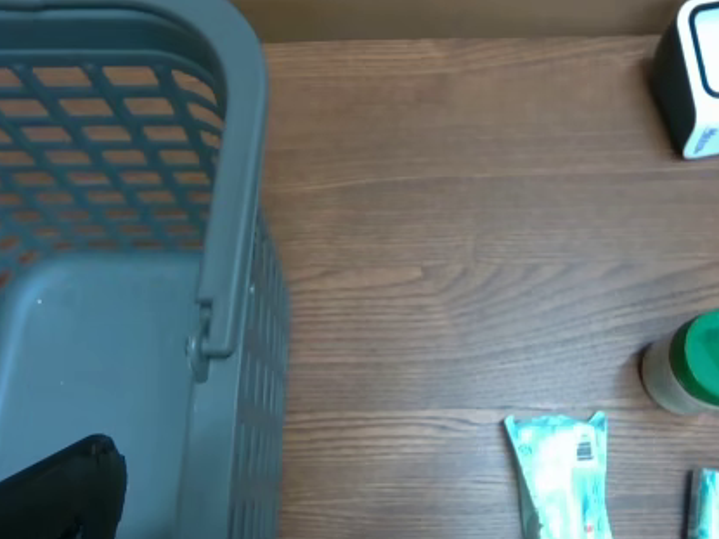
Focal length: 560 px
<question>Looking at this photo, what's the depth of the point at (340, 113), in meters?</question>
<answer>0.56 meters</answer>
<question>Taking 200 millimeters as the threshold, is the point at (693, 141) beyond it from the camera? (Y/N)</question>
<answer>Y</answer>
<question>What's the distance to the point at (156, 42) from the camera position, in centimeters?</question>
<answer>27 centimeters</answer>
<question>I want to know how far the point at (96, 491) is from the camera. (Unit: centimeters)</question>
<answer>9 centimeters</answer>
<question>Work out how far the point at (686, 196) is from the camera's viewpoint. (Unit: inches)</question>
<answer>19 inches</answer>
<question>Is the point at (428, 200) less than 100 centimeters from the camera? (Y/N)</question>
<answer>Y</answer>
